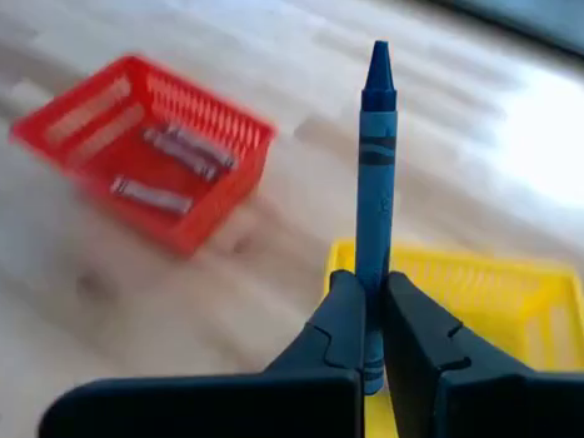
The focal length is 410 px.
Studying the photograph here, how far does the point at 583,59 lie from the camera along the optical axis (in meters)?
0.420

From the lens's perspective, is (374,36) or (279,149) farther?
(374,36)

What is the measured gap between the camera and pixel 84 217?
333mm

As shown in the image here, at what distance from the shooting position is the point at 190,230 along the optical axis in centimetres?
28.3

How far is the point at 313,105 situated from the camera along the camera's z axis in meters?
0.395

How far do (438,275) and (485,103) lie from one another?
0.756ft

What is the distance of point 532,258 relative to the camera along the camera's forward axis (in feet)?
0.972

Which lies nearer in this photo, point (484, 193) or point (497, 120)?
point (484, 193)

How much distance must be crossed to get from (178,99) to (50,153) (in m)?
0.101

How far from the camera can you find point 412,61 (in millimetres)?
427

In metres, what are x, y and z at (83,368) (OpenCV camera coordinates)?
(-0.130, 0.094, 0.270)

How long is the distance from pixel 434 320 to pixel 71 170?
0.292 meters

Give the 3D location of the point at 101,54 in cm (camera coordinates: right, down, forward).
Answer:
(-19.3, -16.9, 44.2)

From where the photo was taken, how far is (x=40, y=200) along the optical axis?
343 millimetres

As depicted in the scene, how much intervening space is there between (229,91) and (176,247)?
0.592ft

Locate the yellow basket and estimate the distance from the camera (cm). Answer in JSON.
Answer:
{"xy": [535, 304], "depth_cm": 24.9}

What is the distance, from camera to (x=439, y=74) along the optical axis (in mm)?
416

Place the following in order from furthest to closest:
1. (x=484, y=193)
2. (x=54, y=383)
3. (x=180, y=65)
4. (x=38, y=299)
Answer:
(x=180, y=65), (x=484, y=193), (x=38, y=299), (x=54, y=383)
